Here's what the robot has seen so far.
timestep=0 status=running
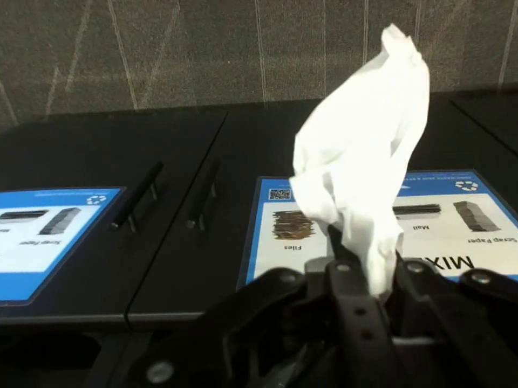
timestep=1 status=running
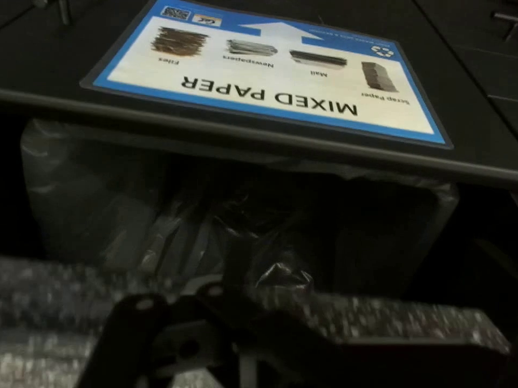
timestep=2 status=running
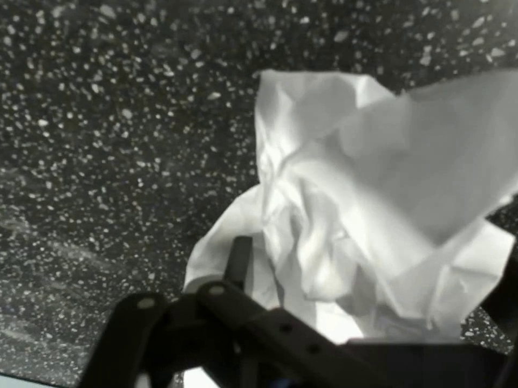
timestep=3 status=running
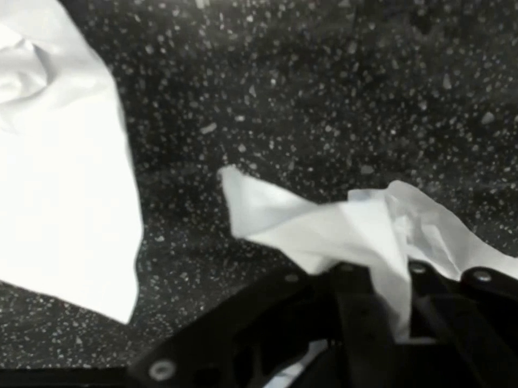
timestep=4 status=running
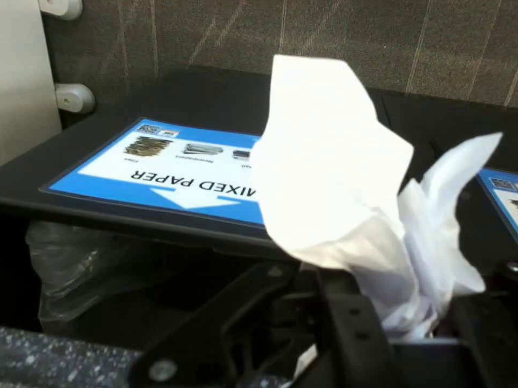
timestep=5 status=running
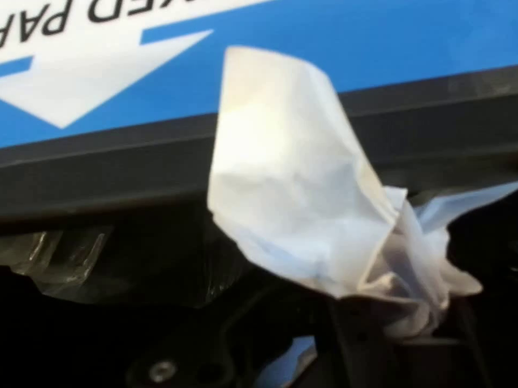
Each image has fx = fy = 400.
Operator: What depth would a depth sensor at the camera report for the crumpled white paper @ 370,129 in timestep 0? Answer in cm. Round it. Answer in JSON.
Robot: {"answer_cm": 14}
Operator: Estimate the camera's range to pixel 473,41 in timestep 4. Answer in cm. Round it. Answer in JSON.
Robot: {"answer_cm": 83}
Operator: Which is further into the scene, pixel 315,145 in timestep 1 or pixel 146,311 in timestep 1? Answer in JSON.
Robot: {"answer": "pixel 315,145 in timestep 1"}
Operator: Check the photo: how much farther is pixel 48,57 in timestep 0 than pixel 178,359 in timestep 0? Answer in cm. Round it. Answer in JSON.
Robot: {"answer_cm": 84}
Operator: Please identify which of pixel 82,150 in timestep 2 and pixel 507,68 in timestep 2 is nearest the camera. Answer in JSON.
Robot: {"answer": "pixel 507,68 in timestep 2"}
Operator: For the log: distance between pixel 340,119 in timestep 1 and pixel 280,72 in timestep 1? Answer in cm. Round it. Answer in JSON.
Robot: {"answer_cm": 8}
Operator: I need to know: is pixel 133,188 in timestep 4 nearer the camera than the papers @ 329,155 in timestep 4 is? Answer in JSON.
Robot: {"answer": false}
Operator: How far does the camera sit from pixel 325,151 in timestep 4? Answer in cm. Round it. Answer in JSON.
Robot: {"answer_cm": 14}
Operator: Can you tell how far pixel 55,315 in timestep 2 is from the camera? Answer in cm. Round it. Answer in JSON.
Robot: {"answer_cm": 23}
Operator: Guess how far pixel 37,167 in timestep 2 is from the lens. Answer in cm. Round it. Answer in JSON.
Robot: {"answer_cm": 17}
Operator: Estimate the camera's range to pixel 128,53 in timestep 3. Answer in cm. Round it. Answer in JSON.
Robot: {"answer_cm": 15}
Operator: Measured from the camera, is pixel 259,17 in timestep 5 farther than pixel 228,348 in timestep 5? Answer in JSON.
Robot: {"answer": true}
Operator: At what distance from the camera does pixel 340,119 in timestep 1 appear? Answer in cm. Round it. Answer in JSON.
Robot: {"answer_cm": 30}
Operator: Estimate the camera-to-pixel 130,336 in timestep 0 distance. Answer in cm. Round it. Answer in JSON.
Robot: {"answer_cm": 35}
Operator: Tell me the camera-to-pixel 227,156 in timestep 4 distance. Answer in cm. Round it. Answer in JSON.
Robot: {"answer_cm": 50}
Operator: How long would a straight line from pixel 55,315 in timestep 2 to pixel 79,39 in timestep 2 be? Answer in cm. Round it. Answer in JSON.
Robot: {"answer_cm": 16}
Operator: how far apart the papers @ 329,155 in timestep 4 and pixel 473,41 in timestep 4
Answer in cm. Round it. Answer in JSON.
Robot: {"answer_cm": 88}
